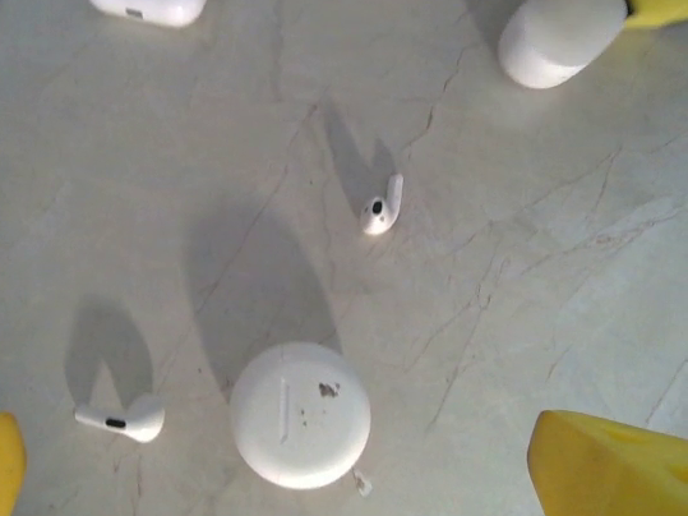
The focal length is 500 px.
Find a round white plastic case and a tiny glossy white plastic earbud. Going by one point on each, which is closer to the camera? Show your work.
Round white plastic case: at (299, 417), depth ≈ 16.8 cm
Tiny glossy white plastic earbud: at (381, 208), depth ≈ 20.3 cm
Compare the depths: 16.8 < 20.3
Closer to the camera: round white plastic case
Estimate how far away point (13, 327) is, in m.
0.197
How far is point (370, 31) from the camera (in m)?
0.249
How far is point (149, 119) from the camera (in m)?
0.229
